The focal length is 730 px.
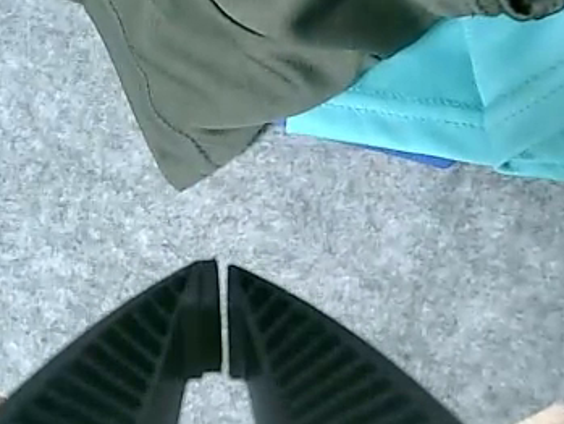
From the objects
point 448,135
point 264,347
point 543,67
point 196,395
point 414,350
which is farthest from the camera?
point 196,395

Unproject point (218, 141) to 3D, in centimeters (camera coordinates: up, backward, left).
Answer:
(2.4, -24.9, 2.2)

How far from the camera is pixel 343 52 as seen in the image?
0.678 ft

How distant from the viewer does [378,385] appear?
99 millimetres

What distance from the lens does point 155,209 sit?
0.883ft

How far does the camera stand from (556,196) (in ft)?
0.761

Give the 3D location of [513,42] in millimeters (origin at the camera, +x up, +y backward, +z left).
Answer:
(47, -202, -64)

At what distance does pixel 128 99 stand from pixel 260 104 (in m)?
0.062

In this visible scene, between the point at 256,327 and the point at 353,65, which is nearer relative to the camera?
the point at 256,327

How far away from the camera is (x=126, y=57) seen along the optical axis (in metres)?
0.251

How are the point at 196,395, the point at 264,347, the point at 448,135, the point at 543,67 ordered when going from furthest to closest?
the point at 196,395 → the point at 448,135 → the point at 543,67 → the point at 264,347

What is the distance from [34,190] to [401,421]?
0.221m

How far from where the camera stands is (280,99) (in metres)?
0.222

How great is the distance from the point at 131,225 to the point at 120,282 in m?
0.022

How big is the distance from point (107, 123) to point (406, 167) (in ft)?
0.365

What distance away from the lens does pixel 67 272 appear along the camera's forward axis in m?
0.281

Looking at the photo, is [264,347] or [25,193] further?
[25,193]

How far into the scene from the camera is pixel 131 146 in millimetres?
268

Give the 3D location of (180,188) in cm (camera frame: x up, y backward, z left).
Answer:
(0.8, -26.2, 3.7)

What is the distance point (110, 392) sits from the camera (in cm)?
9.8

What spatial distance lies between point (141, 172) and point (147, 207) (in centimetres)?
1.3

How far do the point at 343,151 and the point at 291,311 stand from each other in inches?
5.41

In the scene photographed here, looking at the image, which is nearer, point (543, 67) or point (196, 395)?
point (543, 67)
